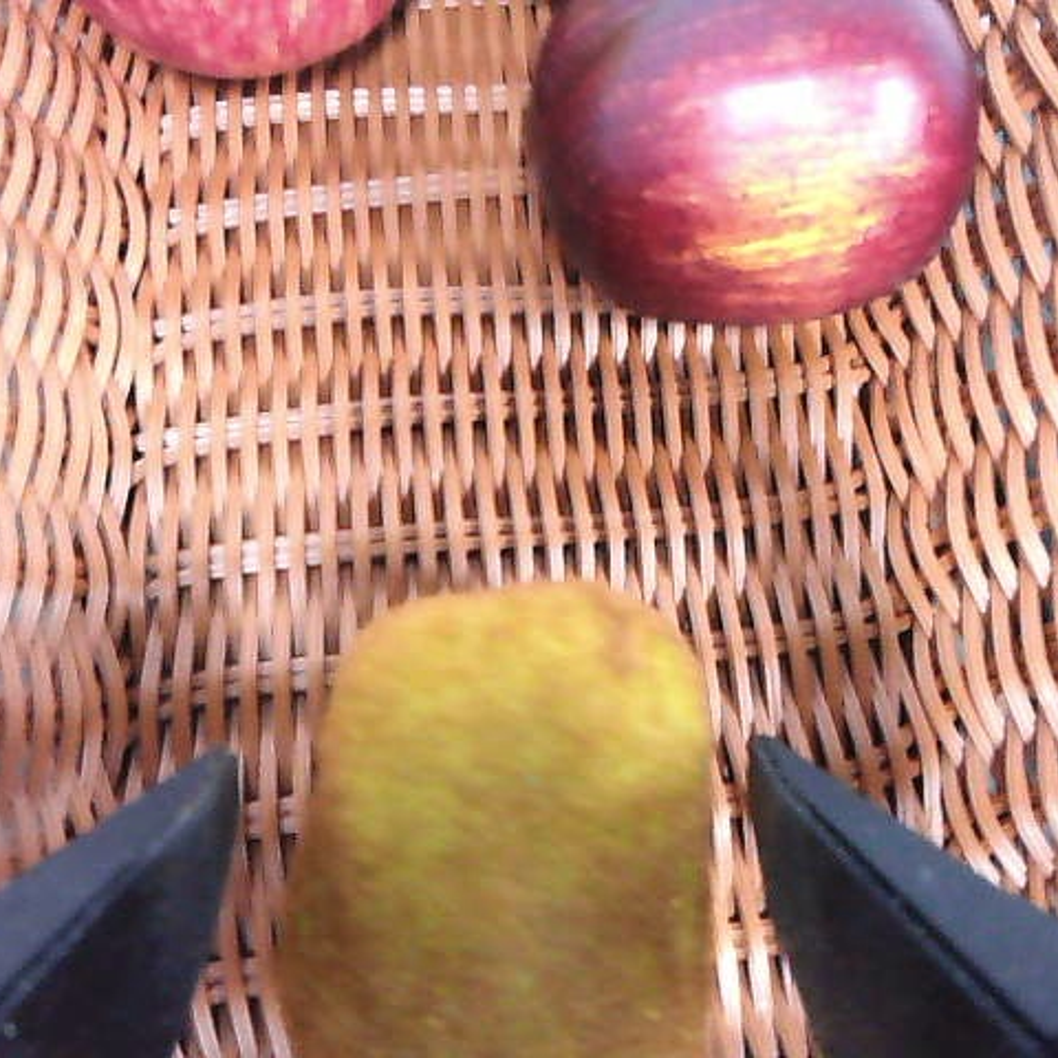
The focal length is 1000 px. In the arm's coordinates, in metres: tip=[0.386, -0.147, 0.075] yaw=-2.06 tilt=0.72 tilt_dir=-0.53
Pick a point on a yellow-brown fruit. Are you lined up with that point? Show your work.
Yellow-brown fruit: at (505, 829)
Spot straight below the gripper: (505, 771)
Gap right in the picture: about 0.000 m
Gap up in the picture: about -0.008 m
Picture right, in the arm's axes = (cos(yaw), sin(yaw)) = (cos(-2.06), sin(-2.06)) = (-0.470, -0.883)
Picture up, in the arm's axes = (-sin(yaw), cos(yaw)) = (0.883, -0.470)
Move = gap right * picture right + gap up * picture up = 0.000 * (-0.470, -0.883) + (-0.008) * (0.883, -0.470) = (-0.007, 0.004) m
New position = tip + move = (0.386, -0.147) + (-0.007, 0.004) = (0.379, -0.143) m
Length of the move = sqrt((-0.007)^2 + 0.004^2) = 0.008 m
Lined up (within 0.02 m)? 0.008 < 0.02, so yes
